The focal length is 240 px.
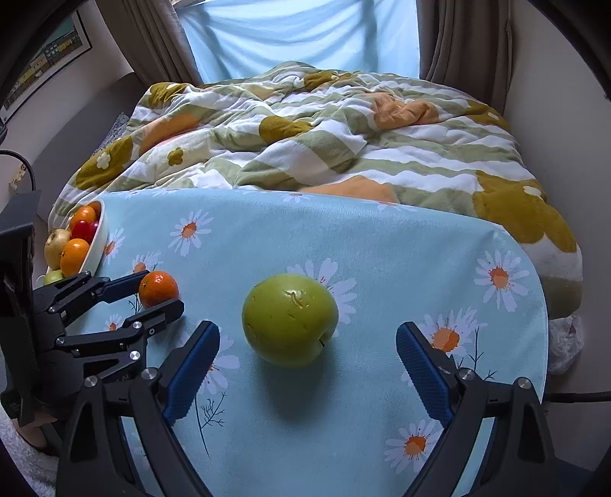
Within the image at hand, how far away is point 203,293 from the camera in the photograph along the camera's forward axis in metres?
0.183

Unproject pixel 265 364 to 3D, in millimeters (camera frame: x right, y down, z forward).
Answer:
(-28, 71, 148)

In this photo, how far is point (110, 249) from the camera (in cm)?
24.0

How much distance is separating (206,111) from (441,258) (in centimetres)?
89.7

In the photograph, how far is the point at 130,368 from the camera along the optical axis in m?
0.092

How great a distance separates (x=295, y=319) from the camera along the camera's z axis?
11.0 cm

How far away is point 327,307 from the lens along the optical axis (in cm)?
11.8

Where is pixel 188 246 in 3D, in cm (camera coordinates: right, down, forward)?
(-11.6, -1.5, 21.1)

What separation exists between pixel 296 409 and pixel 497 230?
225 mm

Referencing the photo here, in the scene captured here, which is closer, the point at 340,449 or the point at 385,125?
the point at 340,449

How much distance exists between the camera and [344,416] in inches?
4.86

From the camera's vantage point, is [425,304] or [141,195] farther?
[141,195]

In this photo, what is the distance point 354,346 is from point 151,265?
21.1cm

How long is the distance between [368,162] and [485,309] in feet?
1.442

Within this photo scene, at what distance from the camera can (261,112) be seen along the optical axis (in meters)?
0.597

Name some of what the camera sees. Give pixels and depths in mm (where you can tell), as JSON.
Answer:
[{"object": "green apple", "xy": [290, 319], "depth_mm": 110}, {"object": "rumpled quilt", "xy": [325, 134], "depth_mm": 452}, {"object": "bowl", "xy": [100, 237]}, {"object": "round table", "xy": [344, 237], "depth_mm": 185}]

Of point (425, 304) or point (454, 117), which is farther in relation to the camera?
point (454, 117)

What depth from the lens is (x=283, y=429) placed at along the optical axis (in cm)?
12.4
